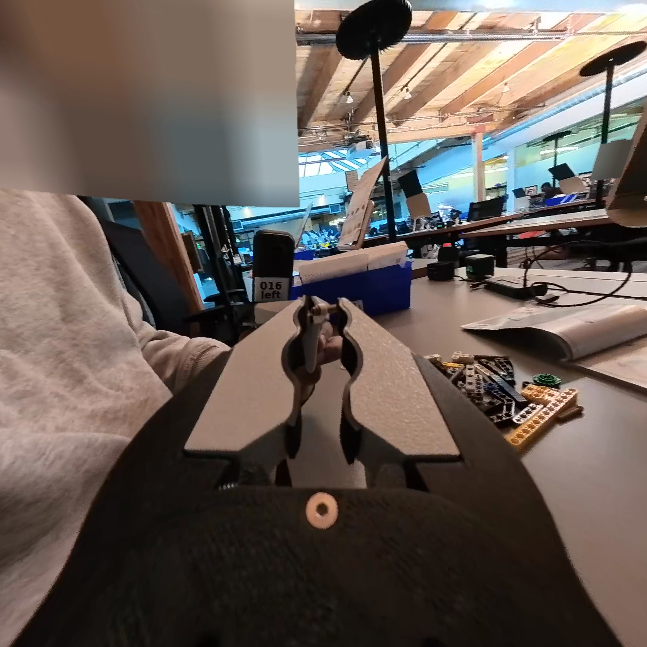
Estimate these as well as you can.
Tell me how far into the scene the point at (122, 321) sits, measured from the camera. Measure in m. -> ~0.271 m
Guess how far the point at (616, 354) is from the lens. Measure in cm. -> ~29.3 cm
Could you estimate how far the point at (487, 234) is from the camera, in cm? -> ~202.7 cm
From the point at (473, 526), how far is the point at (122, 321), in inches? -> ~12.6 in
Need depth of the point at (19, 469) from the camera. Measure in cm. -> ~11.9 cm
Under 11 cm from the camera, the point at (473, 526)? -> yes
